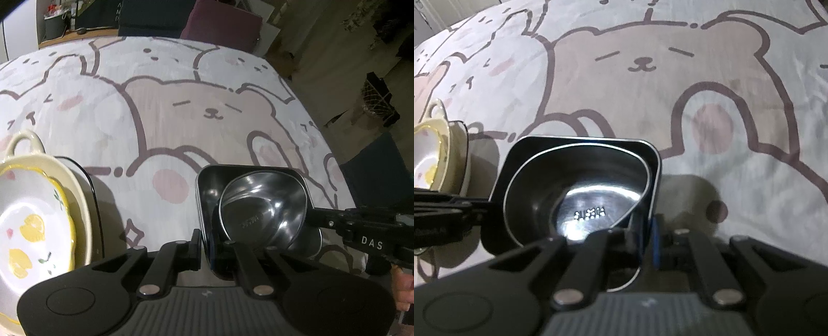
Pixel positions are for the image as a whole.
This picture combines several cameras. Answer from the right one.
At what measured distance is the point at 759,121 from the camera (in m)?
0.25

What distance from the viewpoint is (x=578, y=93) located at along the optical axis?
33.5 centimetres

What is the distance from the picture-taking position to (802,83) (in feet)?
0.84

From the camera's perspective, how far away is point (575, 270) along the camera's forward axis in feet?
0.24

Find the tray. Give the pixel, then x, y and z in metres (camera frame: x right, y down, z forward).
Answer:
(648, 154), at (0.018, -0.009, 0.180)

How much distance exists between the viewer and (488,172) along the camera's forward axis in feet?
1.04

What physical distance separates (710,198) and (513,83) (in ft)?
1.10

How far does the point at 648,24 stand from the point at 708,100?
0.18 metres

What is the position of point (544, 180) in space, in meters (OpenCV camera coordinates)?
(-0.061, 0.010, 0.208)

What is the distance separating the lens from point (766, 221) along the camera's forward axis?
0.21 meters

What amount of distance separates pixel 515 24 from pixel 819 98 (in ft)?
1.85

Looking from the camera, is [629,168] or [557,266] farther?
[629,168]

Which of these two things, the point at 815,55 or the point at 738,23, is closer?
the point at 815,55

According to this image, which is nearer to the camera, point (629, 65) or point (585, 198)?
point (585, 198)

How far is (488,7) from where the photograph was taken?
6.836ft

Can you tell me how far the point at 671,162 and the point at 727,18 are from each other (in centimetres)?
25.7

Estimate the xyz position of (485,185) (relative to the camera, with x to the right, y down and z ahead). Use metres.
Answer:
(-0.172, 0.023, 0.309)

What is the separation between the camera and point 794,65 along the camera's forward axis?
271 mm
